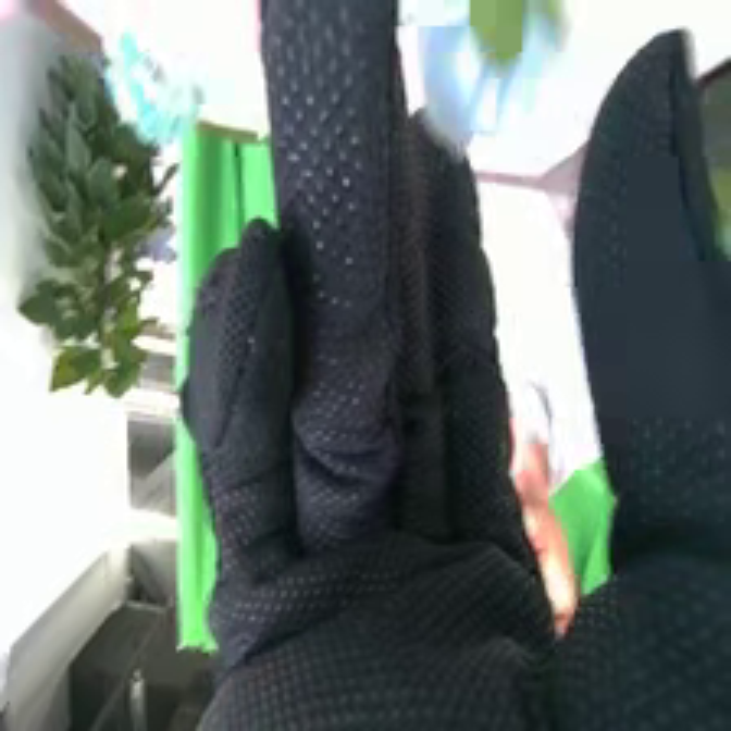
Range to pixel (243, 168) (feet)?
4 feet
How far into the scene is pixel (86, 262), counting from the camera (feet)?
6 feet
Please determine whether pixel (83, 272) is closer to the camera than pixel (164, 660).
yes
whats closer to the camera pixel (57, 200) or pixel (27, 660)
pixel (57, 200)
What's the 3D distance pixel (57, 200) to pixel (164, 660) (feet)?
5 feet
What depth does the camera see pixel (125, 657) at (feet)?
8 feet
